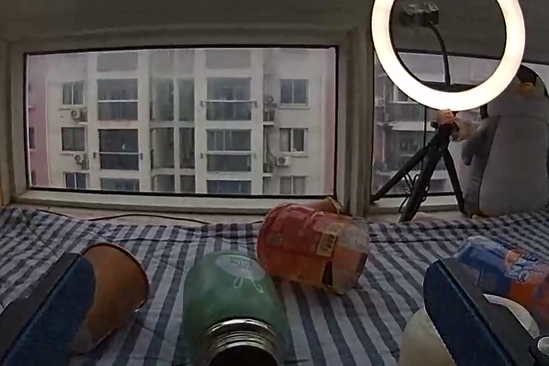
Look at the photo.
1. Which side of the photo is the brown paper cup near x=115, y=293 not on, left or right?
1. left
2. right
2. right
2. With image x growing to the right, if the target is the blue-and-orange cup near x=518, y=276 and the gripper is at the brown paper cup near x=115, y=293, is the error (target x minus gripper x) positive or negative?
1. positive
2. negative
1. positive
3. From the camera's view, is it untrue that the green flask is not to the left of the blue-and-orange cup near x=518, y=276?
1. no
2. yes
2. yes
